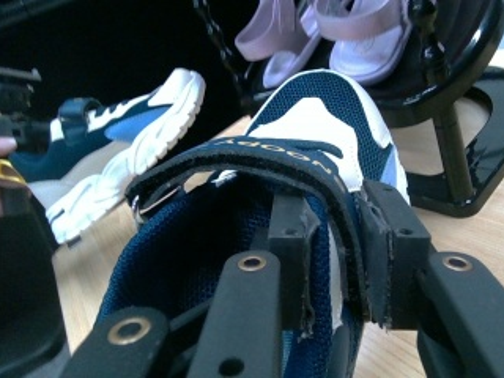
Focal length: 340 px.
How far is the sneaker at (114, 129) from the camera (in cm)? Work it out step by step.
Real size ~ 18.7 cm
Opposite edges: (41, 201), (178, 68)
Apparent size = sqrt((178 - 41)**2 + (201 - 68)**2) = 191 px
Distance = focal length * real size / apparent size = 340 * 18.7 / 191 = 33.3 cm
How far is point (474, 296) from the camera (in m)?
0.060
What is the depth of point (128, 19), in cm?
108.7
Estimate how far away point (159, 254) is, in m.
0.104
